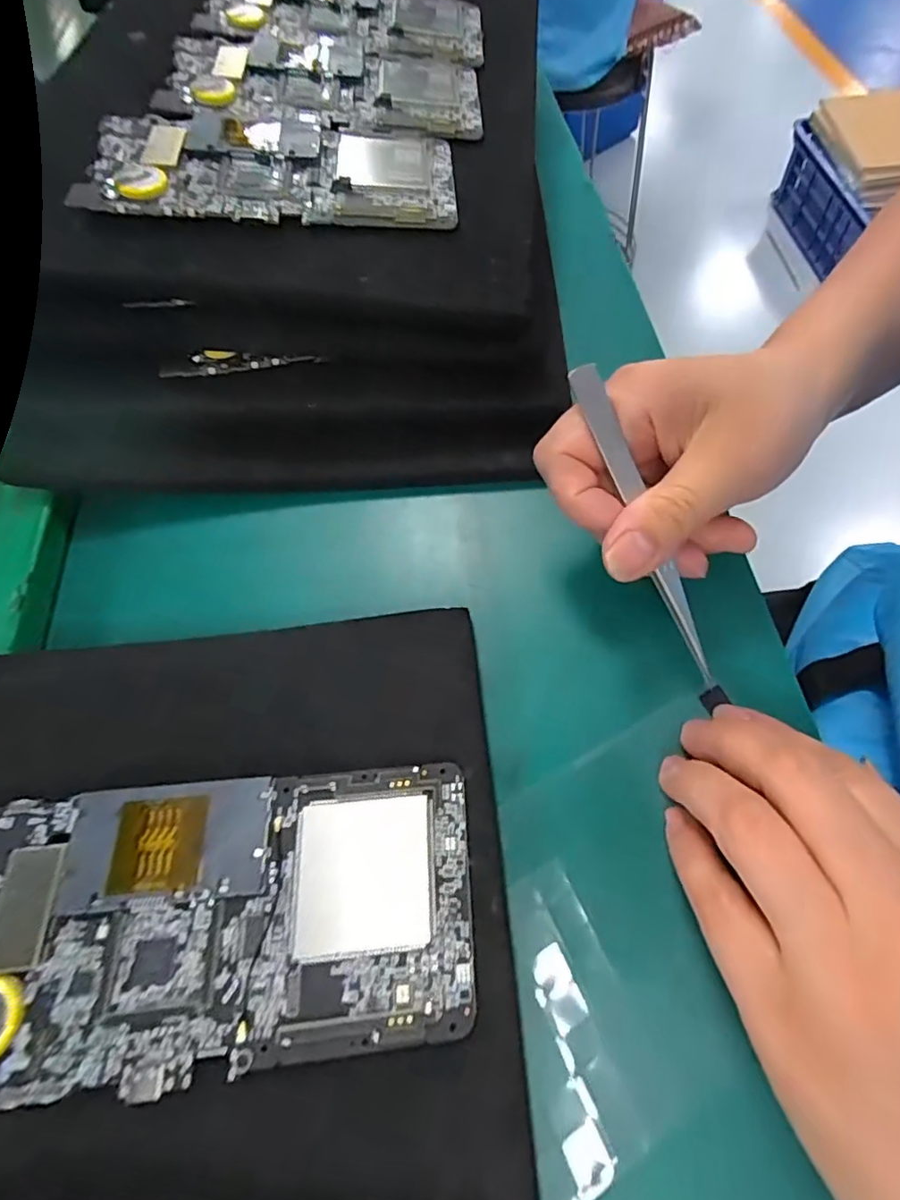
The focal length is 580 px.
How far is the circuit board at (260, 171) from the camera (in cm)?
25.6
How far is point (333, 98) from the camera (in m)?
0.291
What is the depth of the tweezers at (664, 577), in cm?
20.6
